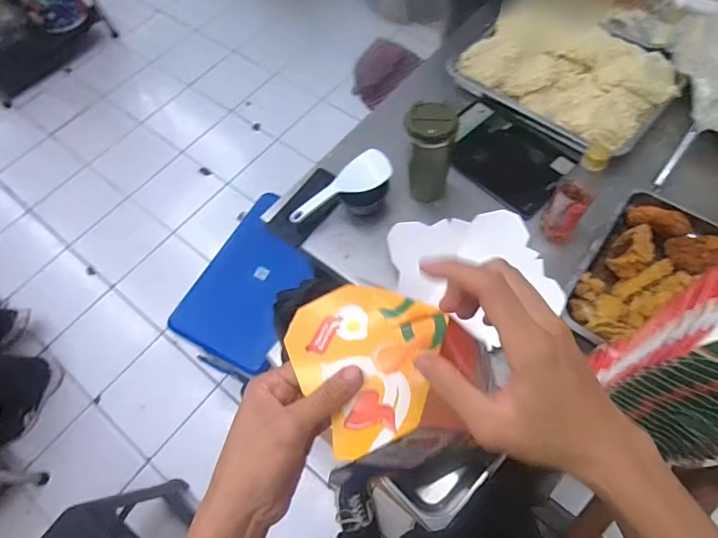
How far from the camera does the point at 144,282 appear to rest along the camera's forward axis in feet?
5.582

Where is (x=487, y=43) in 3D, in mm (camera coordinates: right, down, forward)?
(253, -445, 885)

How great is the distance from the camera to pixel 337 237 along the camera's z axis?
0.798 meters

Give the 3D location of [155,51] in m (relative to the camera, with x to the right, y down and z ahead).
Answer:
(-1.000, -1.075, 2.266)

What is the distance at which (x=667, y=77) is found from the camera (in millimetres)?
802

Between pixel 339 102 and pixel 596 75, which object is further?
pixel 339 102

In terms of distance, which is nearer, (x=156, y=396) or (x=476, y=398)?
(x=476, y=398)

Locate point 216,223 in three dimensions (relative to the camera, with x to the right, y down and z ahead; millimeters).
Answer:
(-558, -179, 1797)

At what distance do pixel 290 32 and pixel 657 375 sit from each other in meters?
2.373

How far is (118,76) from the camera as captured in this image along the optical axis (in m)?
2.218

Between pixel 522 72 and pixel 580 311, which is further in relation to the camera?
pixel 522 72

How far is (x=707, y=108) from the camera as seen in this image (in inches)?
29.28

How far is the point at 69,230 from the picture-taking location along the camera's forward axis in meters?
1.823

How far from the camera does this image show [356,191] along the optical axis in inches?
29.81

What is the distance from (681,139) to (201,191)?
1620 mm

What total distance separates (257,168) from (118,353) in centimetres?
87.0

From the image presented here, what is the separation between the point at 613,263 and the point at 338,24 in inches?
76.51

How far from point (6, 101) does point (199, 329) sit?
1.676 metres

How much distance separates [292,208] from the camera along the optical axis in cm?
80.3

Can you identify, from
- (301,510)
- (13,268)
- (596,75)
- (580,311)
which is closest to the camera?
(580,311)

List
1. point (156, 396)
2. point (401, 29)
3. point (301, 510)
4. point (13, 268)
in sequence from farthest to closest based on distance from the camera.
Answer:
point (401, 29) → point (13, 268) → point (156, 396) → point (301, 510)

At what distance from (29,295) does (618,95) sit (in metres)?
1.919

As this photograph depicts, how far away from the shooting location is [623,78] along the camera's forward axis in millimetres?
798
